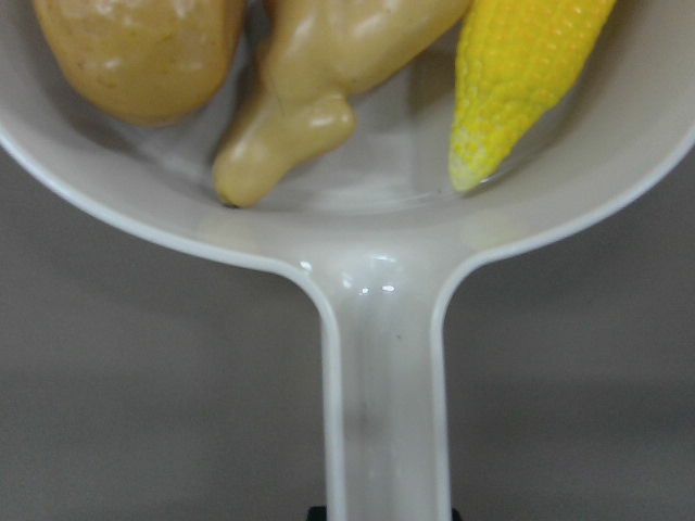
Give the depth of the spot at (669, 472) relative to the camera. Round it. Depth: 24 centimetres.
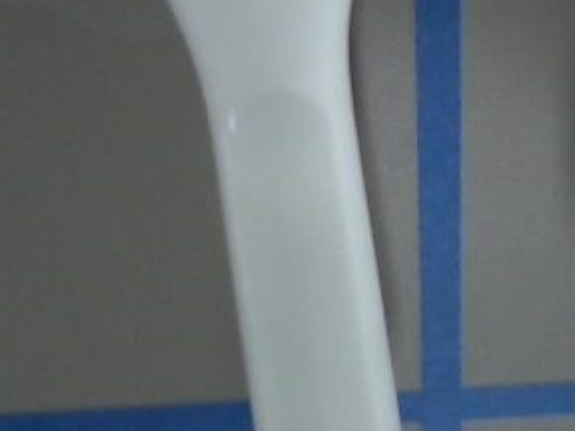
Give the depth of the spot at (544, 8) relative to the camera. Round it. Depth: 20 centimetres.
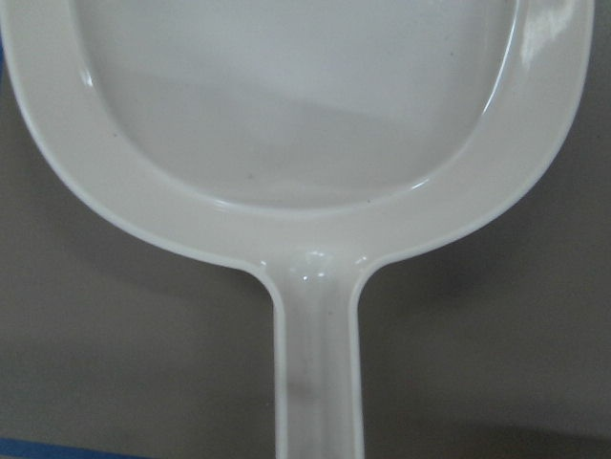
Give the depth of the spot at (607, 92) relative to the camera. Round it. Depth: 22 centimetres.
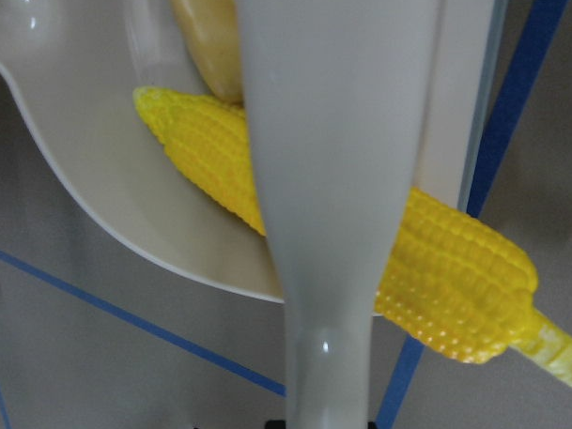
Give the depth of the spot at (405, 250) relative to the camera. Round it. Depth: 15 centimetres.
